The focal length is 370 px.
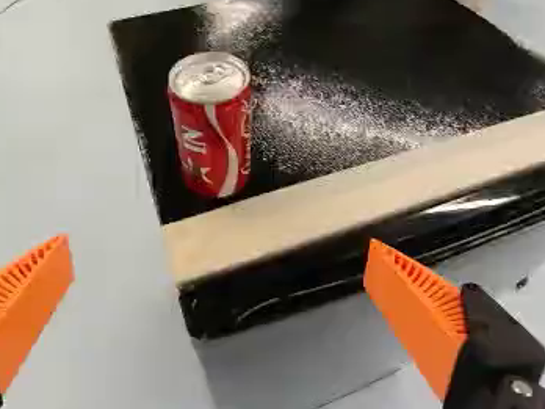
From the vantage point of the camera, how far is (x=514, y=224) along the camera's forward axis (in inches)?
13.82

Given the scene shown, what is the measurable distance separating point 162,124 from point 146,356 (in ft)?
2.647

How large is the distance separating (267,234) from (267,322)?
0.207ft

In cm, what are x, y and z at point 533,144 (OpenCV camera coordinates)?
(23.6, -5.6, 37.0)

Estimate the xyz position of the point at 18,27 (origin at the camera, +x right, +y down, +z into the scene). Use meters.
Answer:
(-1.421, -0.987, 1.848)

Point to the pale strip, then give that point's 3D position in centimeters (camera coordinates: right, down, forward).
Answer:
[395, 195], at (10.0, -0.9, 32.5)

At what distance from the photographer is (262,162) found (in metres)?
0.338

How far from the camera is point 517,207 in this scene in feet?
1.140

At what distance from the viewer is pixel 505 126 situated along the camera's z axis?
15.07 inches

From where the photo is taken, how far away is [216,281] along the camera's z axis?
272 millimetres

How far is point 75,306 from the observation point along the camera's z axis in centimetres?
102.4

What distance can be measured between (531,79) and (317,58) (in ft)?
0.754

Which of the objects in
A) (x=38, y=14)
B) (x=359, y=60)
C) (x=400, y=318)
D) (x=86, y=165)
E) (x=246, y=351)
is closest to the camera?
(x=400, y=318)

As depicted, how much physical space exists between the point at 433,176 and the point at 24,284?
31.3 cm

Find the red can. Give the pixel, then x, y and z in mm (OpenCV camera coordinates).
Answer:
(210, 126), at (-43, -55, 258)

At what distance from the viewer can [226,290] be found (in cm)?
27.5

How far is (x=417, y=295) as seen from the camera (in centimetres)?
14.9

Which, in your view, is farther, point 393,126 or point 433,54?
point 433,54

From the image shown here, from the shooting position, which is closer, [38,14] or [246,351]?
[246,351]
